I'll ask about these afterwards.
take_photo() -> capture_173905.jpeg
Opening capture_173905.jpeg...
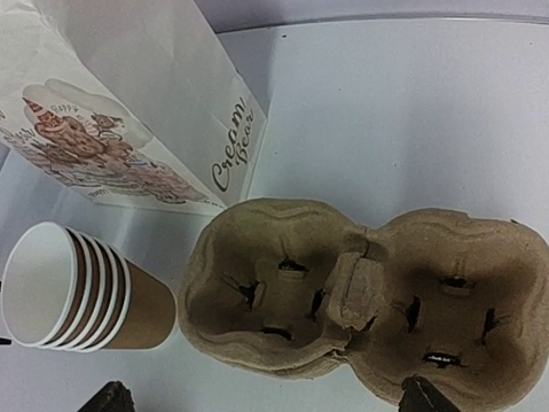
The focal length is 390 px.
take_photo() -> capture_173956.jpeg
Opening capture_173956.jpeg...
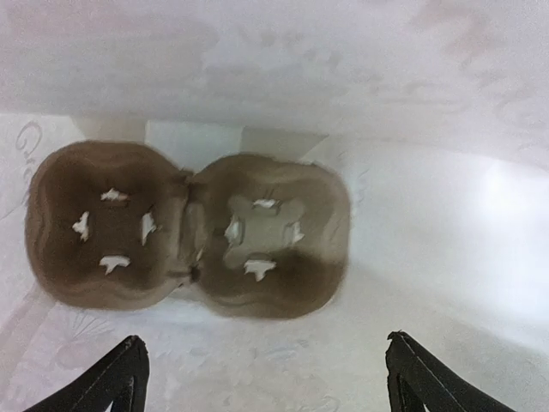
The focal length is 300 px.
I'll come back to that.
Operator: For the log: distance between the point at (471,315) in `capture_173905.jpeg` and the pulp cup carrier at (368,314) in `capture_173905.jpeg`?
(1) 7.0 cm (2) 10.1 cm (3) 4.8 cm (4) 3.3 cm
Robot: 1
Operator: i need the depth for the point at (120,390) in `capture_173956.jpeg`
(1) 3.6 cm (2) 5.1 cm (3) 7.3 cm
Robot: 3
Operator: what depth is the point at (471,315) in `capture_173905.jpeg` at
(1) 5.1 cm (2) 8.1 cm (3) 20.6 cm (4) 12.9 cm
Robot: 3
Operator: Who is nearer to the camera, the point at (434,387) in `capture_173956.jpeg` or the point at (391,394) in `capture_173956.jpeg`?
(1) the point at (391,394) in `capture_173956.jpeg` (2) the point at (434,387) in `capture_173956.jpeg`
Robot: 2
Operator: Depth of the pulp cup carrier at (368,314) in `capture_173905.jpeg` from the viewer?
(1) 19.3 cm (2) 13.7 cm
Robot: 1
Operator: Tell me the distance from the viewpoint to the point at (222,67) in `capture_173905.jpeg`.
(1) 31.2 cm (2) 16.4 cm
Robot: 1
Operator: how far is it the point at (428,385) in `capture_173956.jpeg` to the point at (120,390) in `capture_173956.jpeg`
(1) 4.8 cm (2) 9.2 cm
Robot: 2
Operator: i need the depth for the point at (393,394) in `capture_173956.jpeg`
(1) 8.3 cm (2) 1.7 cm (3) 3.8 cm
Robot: 1
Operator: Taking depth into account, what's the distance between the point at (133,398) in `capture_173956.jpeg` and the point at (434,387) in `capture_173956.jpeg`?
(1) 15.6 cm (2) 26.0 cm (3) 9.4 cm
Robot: 3
